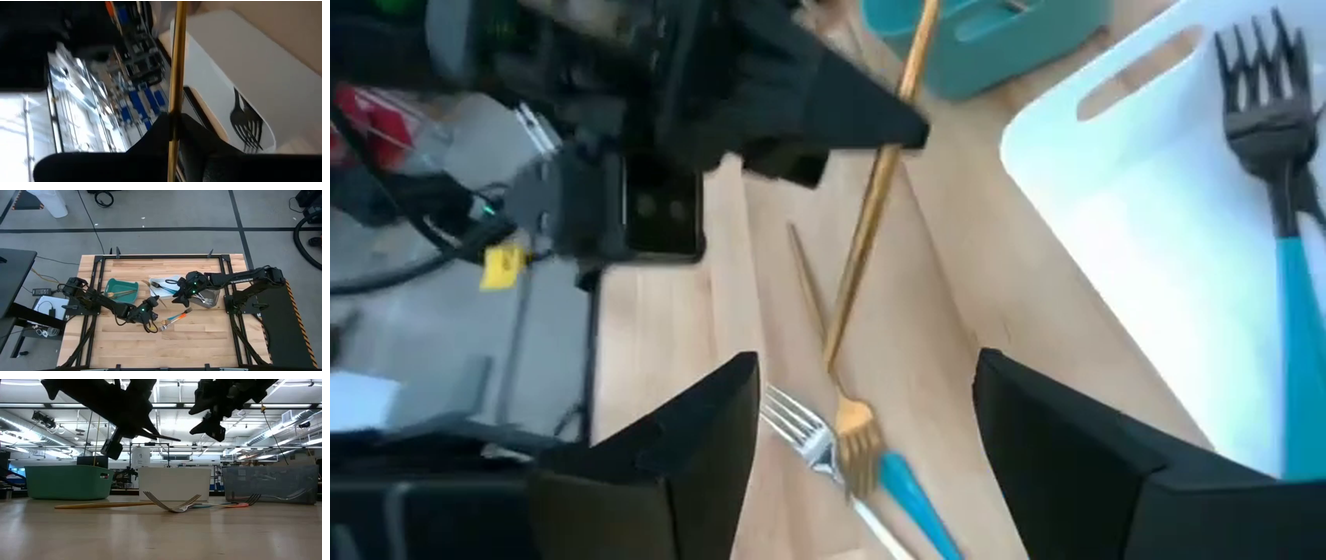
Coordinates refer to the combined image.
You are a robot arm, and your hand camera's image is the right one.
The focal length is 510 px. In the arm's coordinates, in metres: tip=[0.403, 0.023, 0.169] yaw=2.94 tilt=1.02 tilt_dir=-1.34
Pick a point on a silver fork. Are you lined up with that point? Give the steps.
Silver fork: at (796, 428)
Spot straight below the gripper: (1057, 478)
Gap right in the picture ≈ -0.146 m
Gap up in the picture ≈ 0.042 m
Picture right, in the arm's axes = (cos(yaw), sin(yaw)) = (cos(2.94), sin(2.94)) = (-0.980, 0.200)
Picture up, in the arm's axes = (-sin(yaw), cos(yaw)) = (-0.200, -0.980)
Move = gap right · picture right + gap up · picture up = -0.146 · (-0.980, 0.200) + 0.042 · (-0.200, -0.980) = (0.135, -0.070) m
Target = tip + move = (0.403, 0.023) + (0.135, -0.070) = (0.538, -0.047) m
Length of the move = √(0.135² + (-0.070)²) = 0.152 m
Lined up (within 0.02 m)? 0.152 ≥ 0.02, so no
